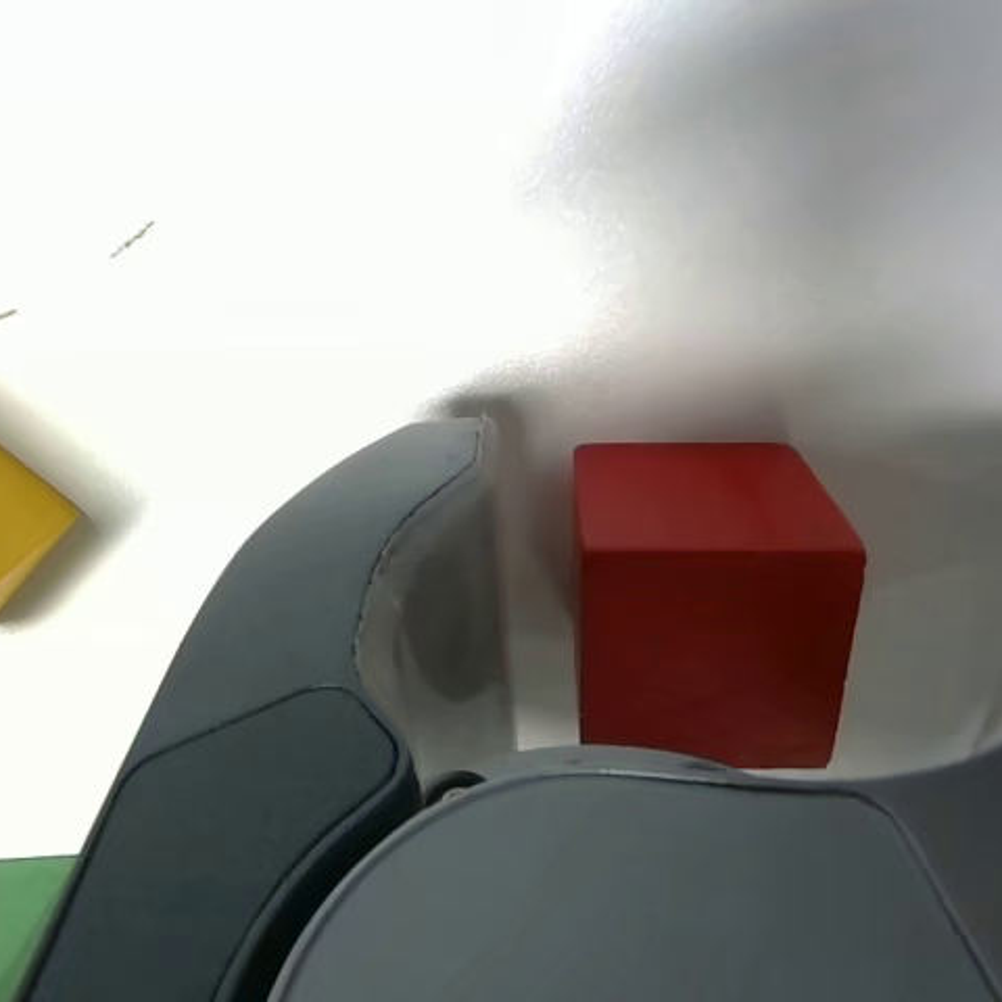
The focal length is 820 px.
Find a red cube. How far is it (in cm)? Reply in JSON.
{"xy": [712, 637], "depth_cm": 11.9}
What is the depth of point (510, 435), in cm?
15.0
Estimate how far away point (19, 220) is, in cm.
13.9
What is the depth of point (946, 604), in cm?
15.9
